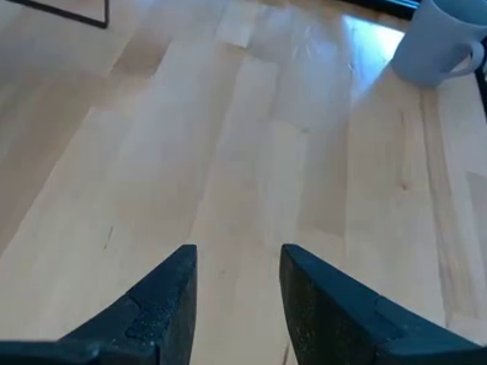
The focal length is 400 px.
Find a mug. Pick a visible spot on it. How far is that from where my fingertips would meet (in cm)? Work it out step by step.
Where the fingertips would meet: pixel (237, 259), depth ≈ 11.0 cm
Mug: pixel (438, 55), depth ≈ 49.2 cm
Forward = object depth - fingertip depth = 49.2 - 11.0 = 38.2 cm
Right of the fingertips ≈ 28.7 cm
Down from the fingertips ≈ -18.6 cm
Distance = √(forward² + right² + down²) = √(38.2² + 28.7² + (-18.6)²) = 51.3 cm
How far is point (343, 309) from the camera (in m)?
0.068
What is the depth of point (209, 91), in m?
0.465
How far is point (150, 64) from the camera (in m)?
0.476
